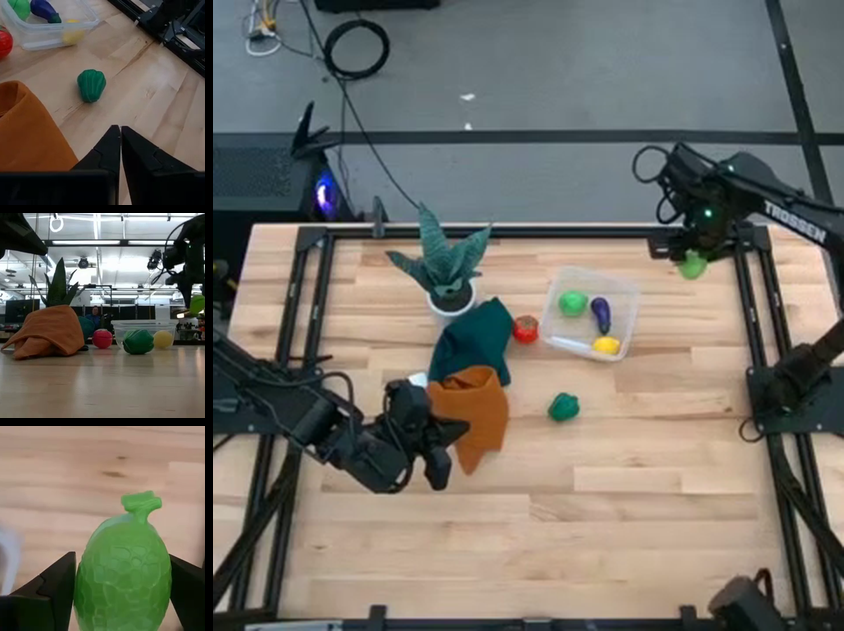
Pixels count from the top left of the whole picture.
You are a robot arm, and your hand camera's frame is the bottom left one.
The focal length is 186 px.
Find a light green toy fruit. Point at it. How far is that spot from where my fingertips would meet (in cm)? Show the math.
Where the fingertips would meet: pixel (120, 562), depth ≈ 10.9 cm
Light green toy fruit: pixel (123, 562), depth ≈ 8.0 cm
Forward = object depth - fingertip depth = 8.0 - 10.9 = -2.9 cm
Right of the fingertips ≈ -0.1 cm
Down from the fingertips ≈ -0.5 cm
Straight-line distance = √(forward² + right² + down²) = √((-2.9)² + (-0.1)² + (-0.5)²) = 2.9 cm
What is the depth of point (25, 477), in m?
0.224
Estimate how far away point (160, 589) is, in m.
0.083
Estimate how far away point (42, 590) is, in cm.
6.4
